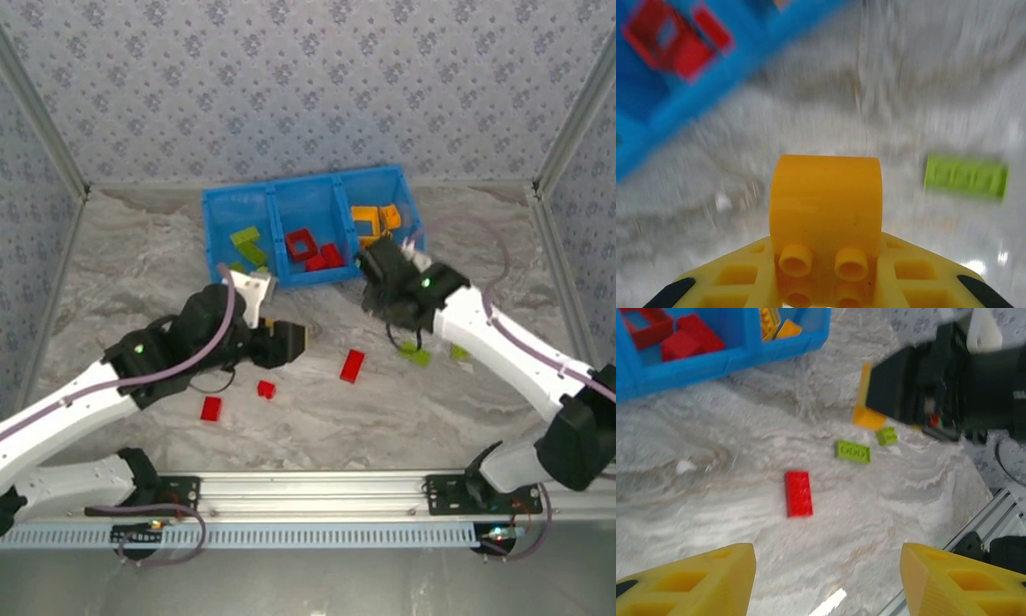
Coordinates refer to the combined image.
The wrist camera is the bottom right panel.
remaining TCP advance to the larger green brick seen at x=853, y=450:
13.0 inches
side shift to align with the larger green brick seen at x=853, y=450:
1.8 inches right
fingertips to the smaller green brick seen at x=886, y=435 along approach axis:
14.8 inches
the smaller green brick seen at x=886, y=435 offset left or right of the jaws:
4.4 inches right
